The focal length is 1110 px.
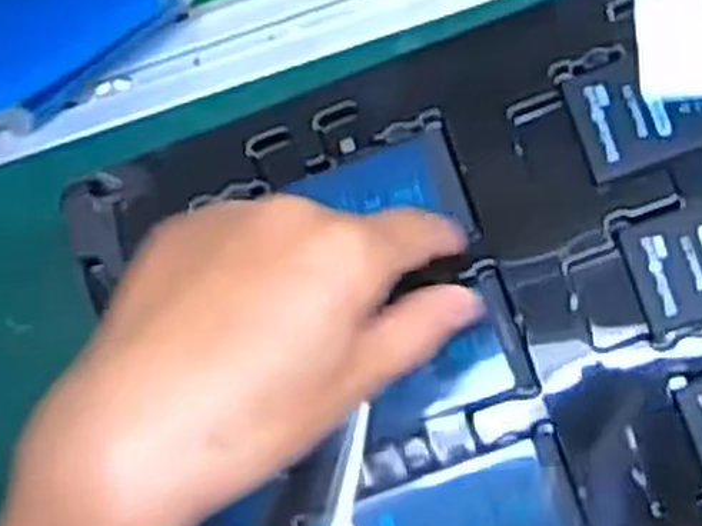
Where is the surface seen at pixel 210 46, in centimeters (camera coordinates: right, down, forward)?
(-6.8, -10.6, 55.9)

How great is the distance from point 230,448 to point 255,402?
14mm

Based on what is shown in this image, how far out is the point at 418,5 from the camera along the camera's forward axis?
548 millimetres

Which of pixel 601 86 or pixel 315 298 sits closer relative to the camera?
pixel 315 298

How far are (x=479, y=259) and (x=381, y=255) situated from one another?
106 millimetres

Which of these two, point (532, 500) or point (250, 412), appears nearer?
point (250, 412)

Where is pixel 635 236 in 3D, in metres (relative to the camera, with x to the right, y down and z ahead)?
(0.107, -0.010, 0.411)

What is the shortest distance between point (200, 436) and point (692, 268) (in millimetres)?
206

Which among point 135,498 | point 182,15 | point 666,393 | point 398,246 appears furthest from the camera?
point 182,15

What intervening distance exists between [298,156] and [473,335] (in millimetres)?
99

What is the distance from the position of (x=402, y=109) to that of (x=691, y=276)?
12.8 centimetres

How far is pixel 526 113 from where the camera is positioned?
425 mm

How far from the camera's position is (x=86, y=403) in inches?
11.54

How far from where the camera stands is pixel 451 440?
41.6cm

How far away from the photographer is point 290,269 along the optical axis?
0.31 m

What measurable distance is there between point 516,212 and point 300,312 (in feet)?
0.47

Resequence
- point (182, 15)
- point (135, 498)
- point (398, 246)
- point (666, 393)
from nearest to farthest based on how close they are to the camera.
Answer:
1. point (135, 498)
2. point (398, 246)
3. point (666, 393)
4. point (182, 15)

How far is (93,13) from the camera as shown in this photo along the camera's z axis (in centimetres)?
52.2

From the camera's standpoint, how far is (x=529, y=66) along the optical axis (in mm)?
425

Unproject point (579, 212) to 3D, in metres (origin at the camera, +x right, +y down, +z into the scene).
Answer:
(0.087, -0.019, 0.416)

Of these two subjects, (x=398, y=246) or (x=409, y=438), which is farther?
(x=409, y=438)

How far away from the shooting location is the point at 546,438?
1.339 feet

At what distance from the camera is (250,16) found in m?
0.56
